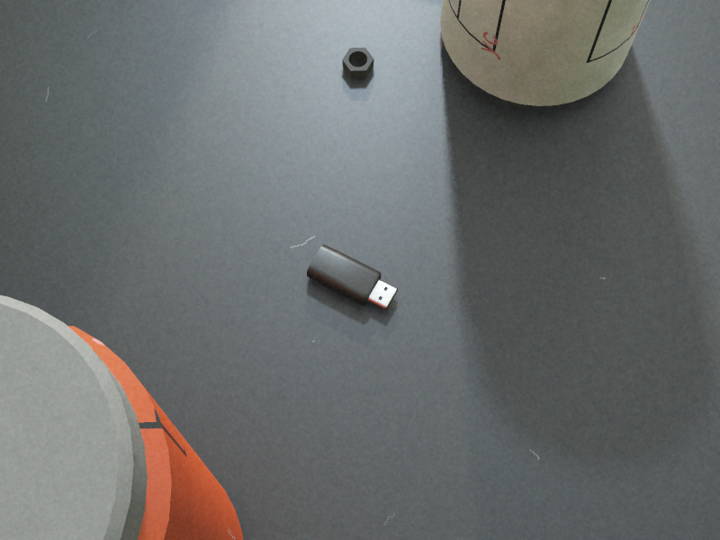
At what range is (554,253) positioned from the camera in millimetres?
327

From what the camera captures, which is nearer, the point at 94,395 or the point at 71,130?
the point at 94,395

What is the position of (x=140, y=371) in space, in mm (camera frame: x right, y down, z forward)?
(-69, 32, 312)

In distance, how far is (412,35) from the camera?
359mm

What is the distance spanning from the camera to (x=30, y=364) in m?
0.166

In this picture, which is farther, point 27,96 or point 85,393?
point 27,96

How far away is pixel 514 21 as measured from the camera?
302 millimetres

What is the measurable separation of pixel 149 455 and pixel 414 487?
137 millimetres

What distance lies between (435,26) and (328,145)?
0.205ft

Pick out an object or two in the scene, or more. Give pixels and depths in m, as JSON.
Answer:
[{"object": "plug", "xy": [350, 278], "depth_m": 0.315}]

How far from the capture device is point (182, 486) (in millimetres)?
190

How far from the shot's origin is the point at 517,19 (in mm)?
301

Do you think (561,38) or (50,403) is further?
(561,38)

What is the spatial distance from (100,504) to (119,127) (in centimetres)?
21.2

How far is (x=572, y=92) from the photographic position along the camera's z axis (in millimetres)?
335

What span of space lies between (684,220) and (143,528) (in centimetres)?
22.5

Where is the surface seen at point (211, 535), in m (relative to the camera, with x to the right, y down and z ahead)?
(-0.034, 0.060, 0.223)

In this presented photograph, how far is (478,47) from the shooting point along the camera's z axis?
12.80 inches
